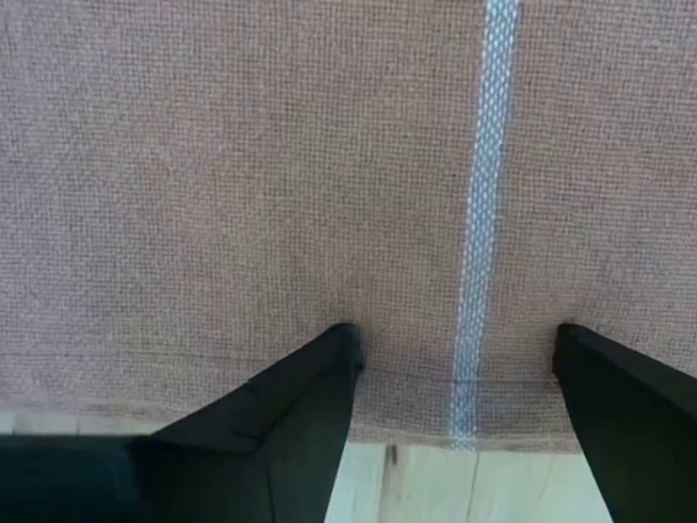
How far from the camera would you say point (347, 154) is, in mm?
97 millimetres
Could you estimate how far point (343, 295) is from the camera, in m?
0.106 metres
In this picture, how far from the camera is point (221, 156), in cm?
10.1 centimetres
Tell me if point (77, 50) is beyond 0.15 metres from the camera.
no
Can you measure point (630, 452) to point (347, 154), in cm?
7.4 centimetres
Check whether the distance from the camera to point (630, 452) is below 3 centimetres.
no
